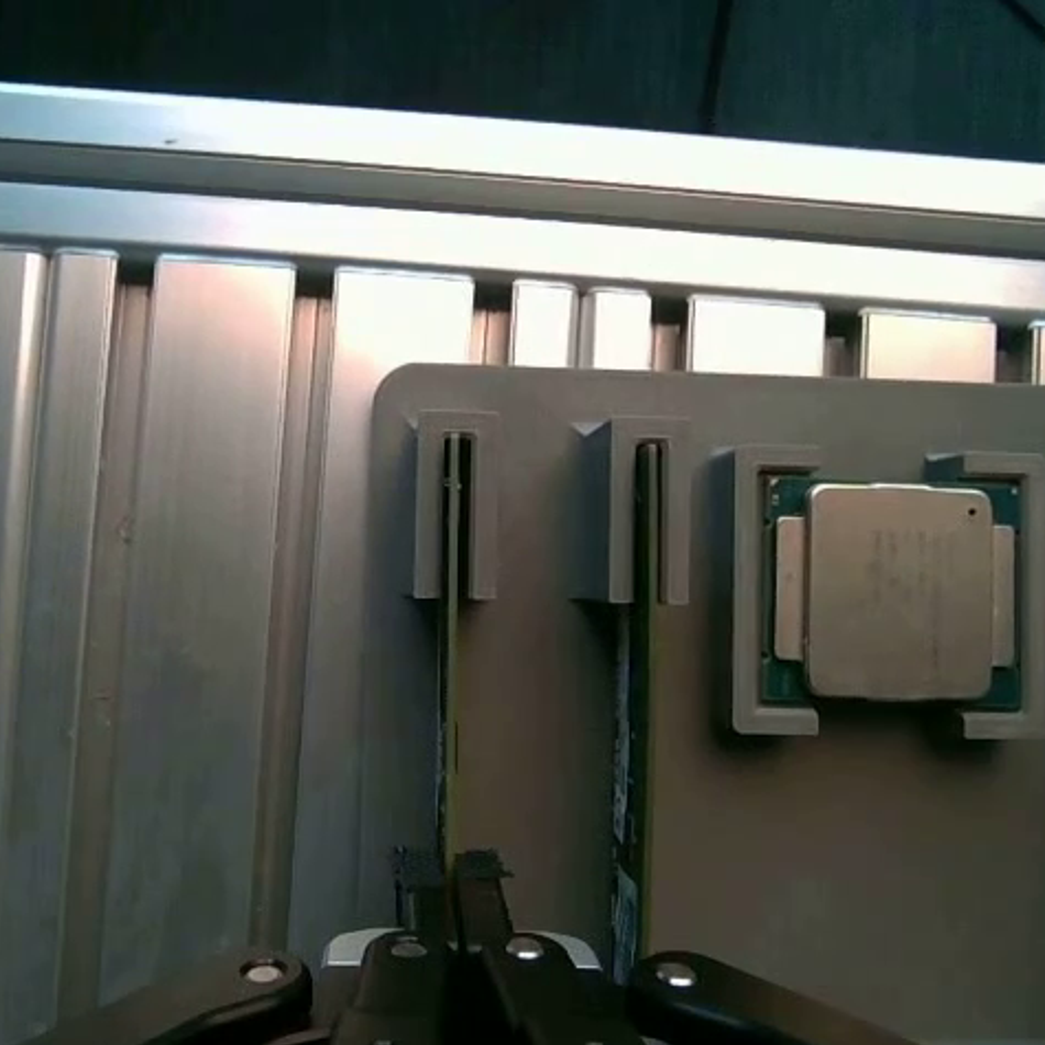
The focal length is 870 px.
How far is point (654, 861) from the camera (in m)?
0.181
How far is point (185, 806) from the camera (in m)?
0.187
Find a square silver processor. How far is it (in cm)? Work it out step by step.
Location: (900, 592)
Opposite edges: (899, 487), (899, 700)
Size in pixels = 700 - 487 = 213 px
Real size ≈ 4.2 cm
Distance = focal length × real size / size in pixels = 870 × 4.2 / 213 = 17.2 cm
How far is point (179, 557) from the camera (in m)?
0.190
